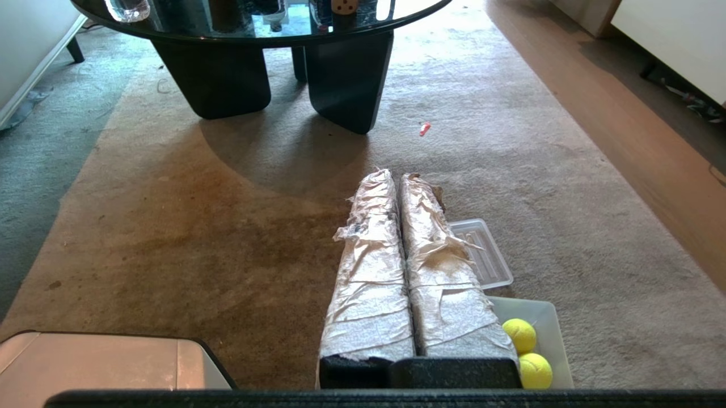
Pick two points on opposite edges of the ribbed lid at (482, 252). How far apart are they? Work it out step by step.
True size ≈ 18.7 cm
Endpoints: (465, 220), (500, 286)
Apparent size = √((500 − 465)² + (286 − 220)²) = 75 px
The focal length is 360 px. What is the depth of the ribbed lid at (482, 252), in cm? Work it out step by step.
Depth = focal length × true size ÷ apparent size = 360 × 18.7 ÷ 75 = 89.8 cm
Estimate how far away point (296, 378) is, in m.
0.684
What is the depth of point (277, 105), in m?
1.242
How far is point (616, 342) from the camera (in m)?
0.736
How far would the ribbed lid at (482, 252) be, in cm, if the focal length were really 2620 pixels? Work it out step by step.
Depth = focal length × true size ÷ apparent size = 2620 × 18.7 ÷ 75 = 653.3 cm
